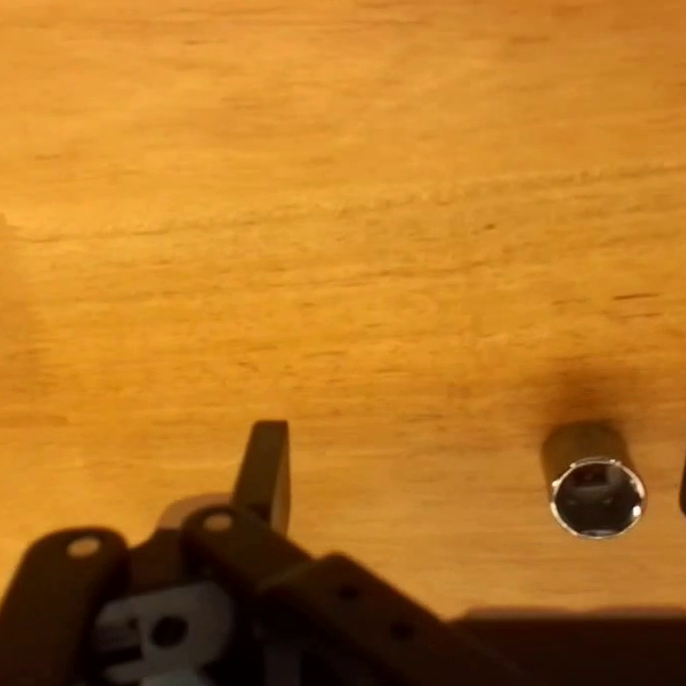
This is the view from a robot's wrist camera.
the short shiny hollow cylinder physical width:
24 millimetres
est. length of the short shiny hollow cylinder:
37 millimetres
